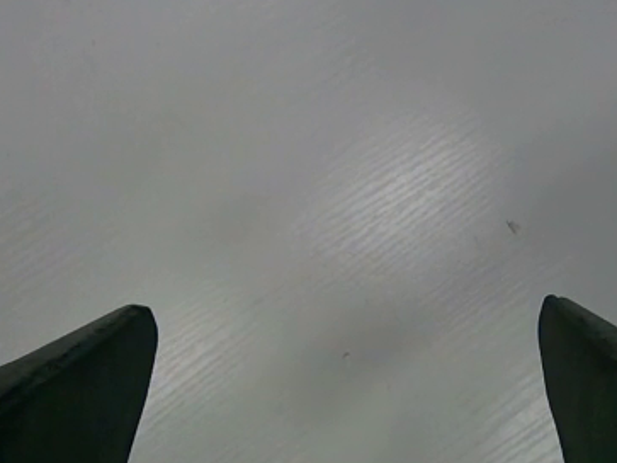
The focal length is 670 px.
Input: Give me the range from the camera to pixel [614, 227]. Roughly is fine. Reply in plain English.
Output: I'd estimate 0.28 m.
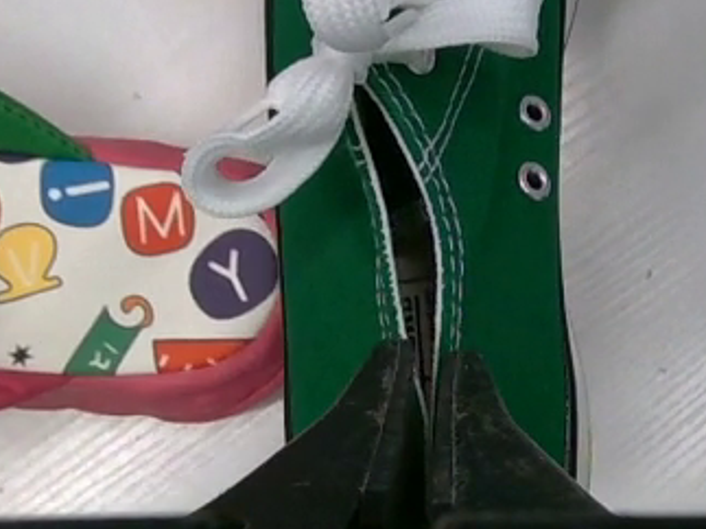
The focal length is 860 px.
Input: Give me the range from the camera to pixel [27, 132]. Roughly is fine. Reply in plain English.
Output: I'd estimate 0.26 m.
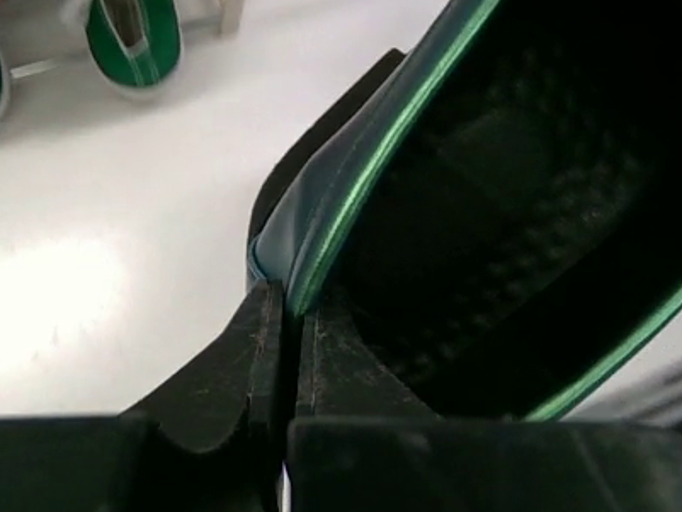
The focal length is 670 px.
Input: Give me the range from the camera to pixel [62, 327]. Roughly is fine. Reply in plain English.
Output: I'd estimate 0.50 m.
